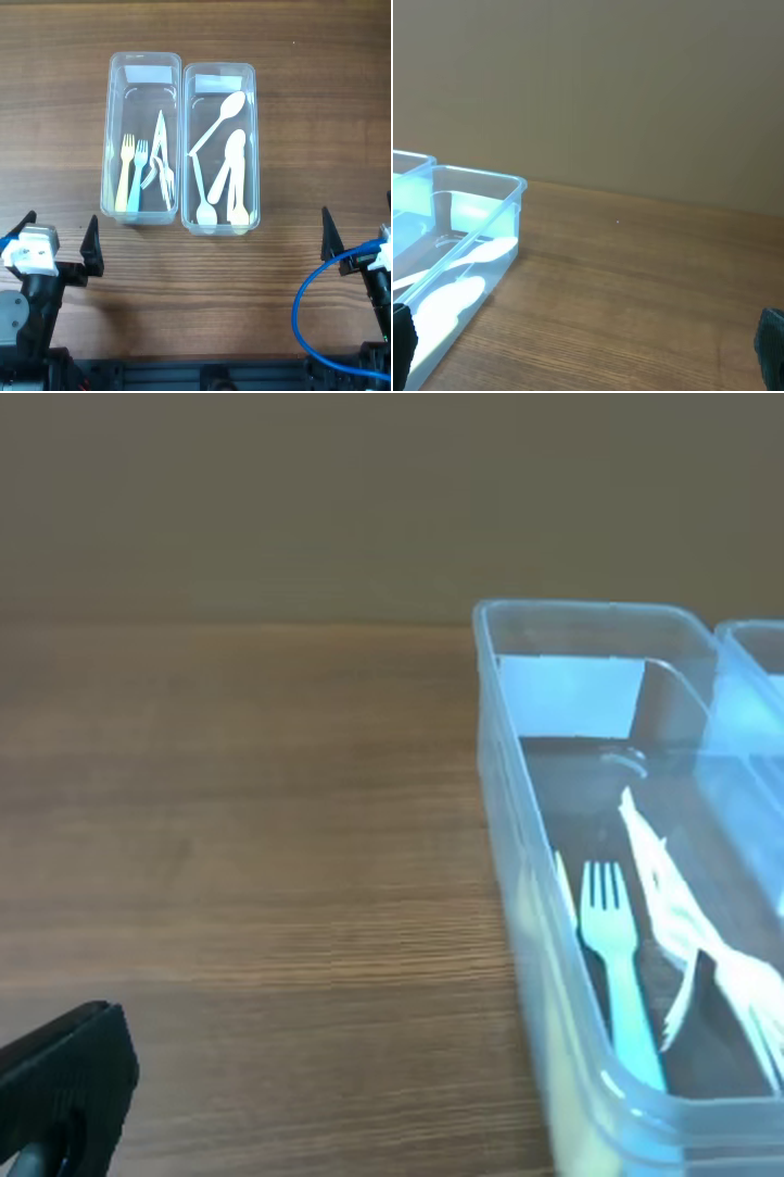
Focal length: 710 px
> For this image, determine the depth of the forks located at column 618, row 971.
12.5 inches from the camera.
> Do we move right or left to line up with the forks located at column 618, row 971?
Right for the forks located at column 618, row 971.
